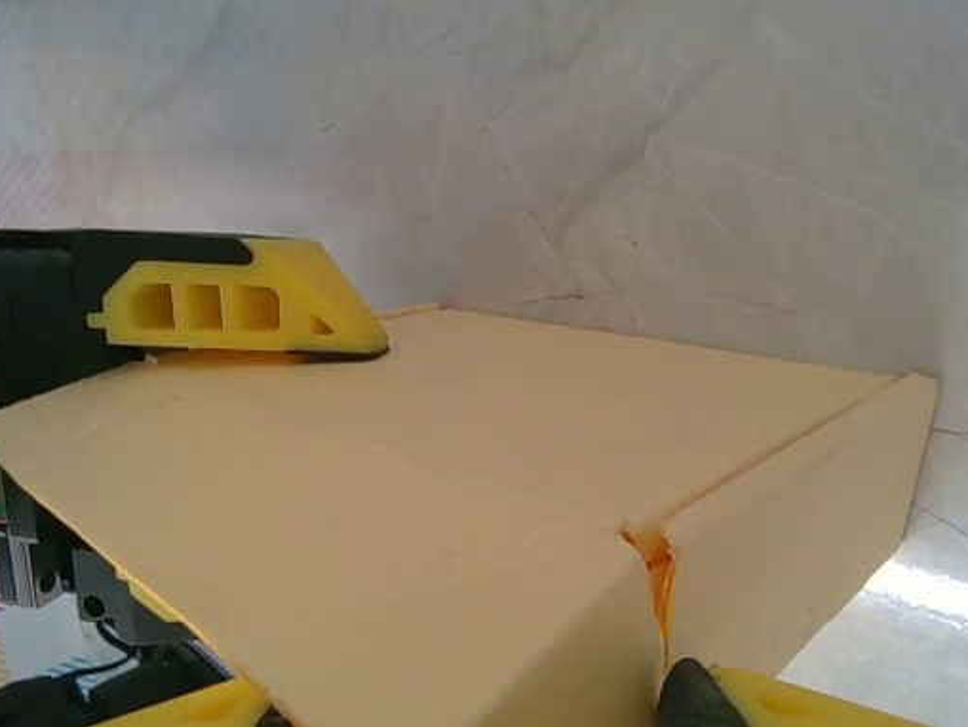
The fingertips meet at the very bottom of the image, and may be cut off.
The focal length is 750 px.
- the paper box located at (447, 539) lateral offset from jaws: left by 0.007 m
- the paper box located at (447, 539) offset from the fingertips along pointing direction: 0.018 m
